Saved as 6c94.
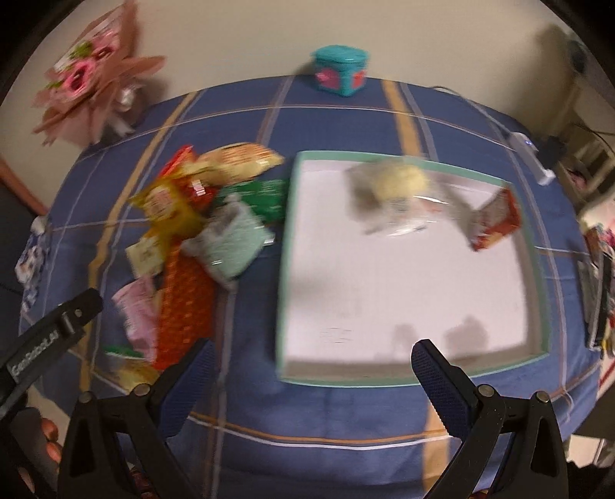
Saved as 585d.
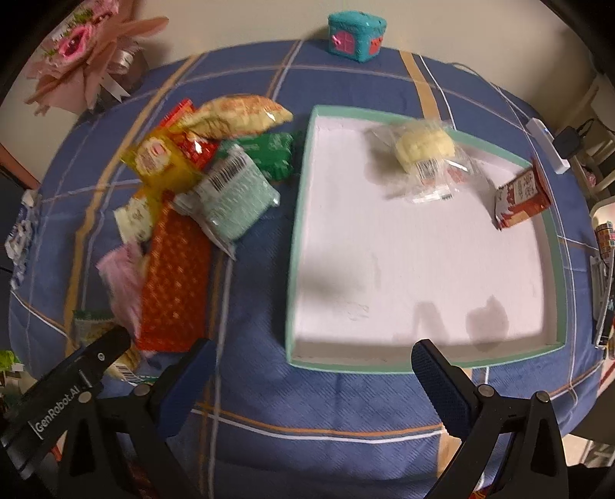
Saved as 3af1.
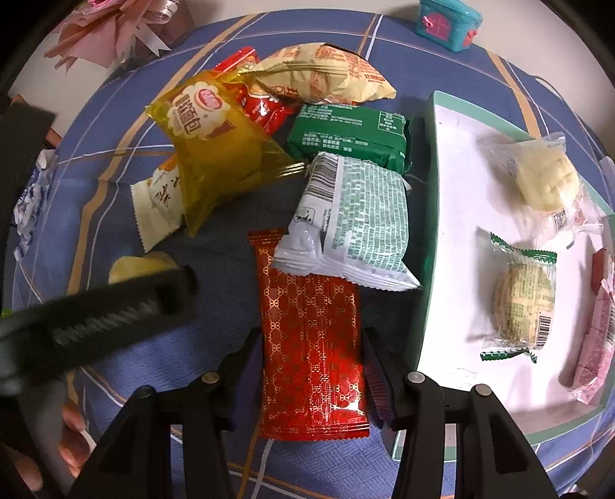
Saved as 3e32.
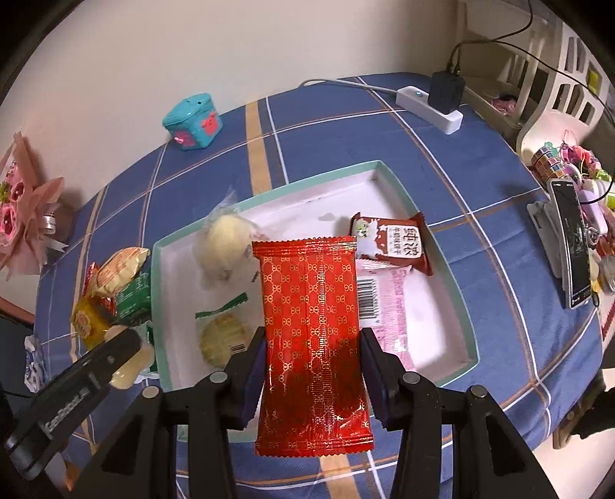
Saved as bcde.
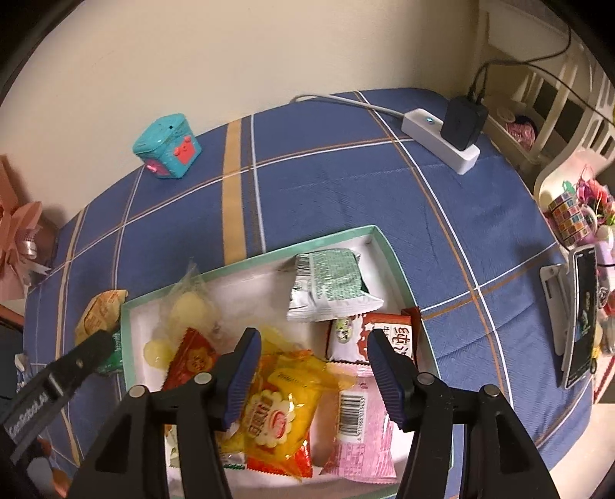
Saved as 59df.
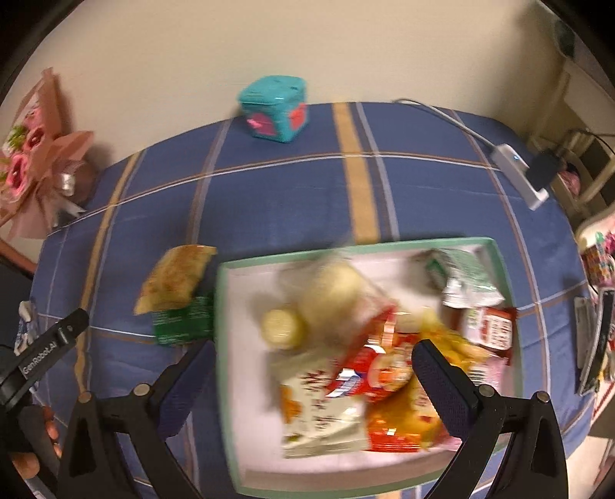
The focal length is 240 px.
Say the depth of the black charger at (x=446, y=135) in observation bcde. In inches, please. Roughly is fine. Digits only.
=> 9
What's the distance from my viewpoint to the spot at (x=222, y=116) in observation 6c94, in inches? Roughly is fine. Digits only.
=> 13
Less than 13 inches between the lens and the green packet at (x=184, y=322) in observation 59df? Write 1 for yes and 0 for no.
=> 1
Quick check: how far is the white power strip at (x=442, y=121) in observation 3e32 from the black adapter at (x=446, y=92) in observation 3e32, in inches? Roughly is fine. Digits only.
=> 2
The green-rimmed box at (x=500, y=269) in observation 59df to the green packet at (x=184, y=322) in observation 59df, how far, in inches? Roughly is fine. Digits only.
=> 13
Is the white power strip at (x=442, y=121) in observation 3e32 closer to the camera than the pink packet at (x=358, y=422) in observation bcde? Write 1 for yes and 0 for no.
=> 0
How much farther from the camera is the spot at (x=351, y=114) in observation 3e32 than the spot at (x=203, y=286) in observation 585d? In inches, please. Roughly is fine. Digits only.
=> 6
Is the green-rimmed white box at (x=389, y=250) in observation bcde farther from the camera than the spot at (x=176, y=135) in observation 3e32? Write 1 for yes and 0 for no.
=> 0
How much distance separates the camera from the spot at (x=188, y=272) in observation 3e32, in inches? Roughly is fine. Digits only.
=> 10
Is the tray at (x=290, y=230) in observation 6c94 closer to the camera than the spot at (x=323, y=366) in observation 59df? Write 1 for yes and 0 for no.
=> 0
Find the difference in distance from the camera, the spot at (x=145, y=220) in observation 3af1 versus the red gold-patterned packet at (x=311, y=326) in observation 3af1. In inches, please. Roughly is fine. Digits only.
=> 1
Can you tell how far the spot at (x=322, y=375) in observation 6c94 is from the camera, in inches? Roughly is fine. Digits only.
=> 7
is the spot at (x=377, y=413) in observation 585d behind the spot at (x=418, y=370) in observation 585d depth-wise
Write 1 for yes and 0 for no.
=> 1
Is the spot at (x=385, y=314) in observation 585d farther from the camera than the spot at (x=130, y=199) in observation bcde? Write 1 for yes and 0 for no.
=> 0
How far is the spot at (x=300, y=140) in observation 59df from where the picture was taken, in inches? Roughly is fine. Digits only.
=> 12
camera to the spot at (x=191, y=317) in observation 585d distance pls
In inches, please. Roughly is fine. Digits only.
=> 6
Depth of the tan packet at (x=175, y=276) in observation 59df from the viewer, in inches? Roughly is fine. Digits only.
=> 8
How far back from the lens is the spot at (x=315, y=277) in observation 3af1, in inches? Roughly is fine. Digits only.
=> 4
